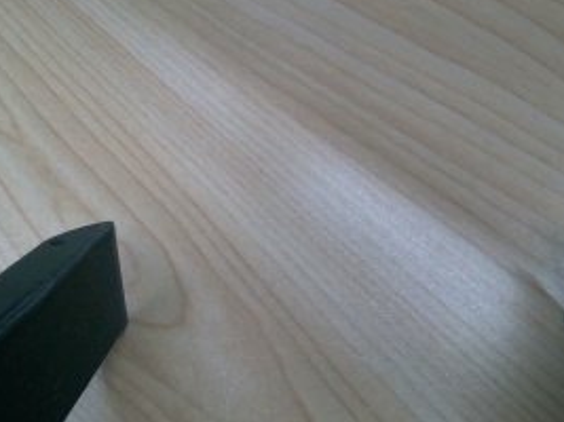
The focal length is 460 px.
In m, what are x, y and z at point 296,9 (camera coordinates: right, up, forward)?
(0.004, 0.059, 0.132)

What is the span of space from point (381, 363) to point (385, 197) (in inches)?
1.43

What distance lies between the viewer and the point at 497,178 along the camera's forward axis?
0.344ft

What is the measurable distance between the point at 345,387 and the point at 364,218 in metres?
0.035

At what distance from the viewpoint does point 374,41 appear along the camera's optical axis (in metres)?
0.126

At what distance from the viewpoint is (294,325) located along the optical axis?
0.090 m

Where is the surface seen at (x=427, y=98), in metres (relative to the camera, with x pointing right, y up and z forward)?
(0.038, 0.029, 0.116)

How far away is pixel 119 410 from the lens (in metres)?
0.081

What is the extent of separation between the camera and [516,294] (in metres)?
0.092

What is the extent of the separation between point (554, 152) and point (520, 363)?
53 mm

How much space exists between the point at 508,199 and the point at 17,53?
5.16 inches

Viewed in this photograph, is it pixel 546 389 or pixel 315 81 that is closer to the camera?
pixel 546 389

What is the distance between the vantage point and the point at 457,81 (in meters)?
0.119

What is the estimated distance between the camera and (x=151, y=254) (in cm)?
9.8

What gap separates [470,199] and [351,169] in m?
0.028

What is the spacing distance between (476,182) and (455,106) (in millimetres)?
23

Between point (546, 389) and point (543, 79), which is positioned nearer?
point (546, 389)

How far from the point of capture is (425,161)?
107mm

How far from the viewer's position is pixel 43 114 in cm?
11.5

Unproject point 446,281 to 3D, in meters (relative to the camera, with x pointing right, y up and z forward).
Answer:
(0.034, -0.015, 0.094)

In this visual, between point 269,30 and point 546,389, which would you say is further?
point 269,30
